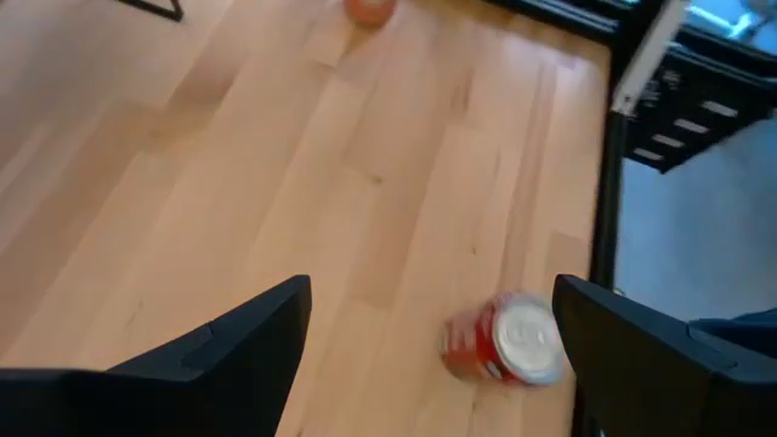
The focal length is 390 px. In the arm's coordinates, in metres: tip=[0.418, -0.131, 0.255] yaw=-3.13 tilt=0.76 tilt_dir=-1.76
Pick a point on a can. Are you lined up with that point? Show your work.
Can: at (504, 344)
Going straight down, the gripper lands at: (349, 356)
Gap right in the image ~ 0.087 m
Gap up in the image ~ 0.001 m
Image right, in the arm's axes = (cos(yaw), sin(yaw)) = (cos(-3.13), sin(-3.13)) = (-1.000, -0.012)
Image up, in the arm's axes = (-sin(yaw), cos(yaw)) = (0.012, -1.000)
Move = gap right * image right + gap up * image up = 0.087 * (-1.000, -0.012) + 0.001 * (0.012, -1.000) = (-0.087, -0.002) m
Goal = tip + move = (0.418, -0.131) + (-0.087, -0.002) = (0.331, -0.133) m
Distance to move = sqrt((-0.087)**2 + (-0.002)**2) = 0.087 m
Lined up (within 0.02 m)? 0.087 >= 0.02, so no
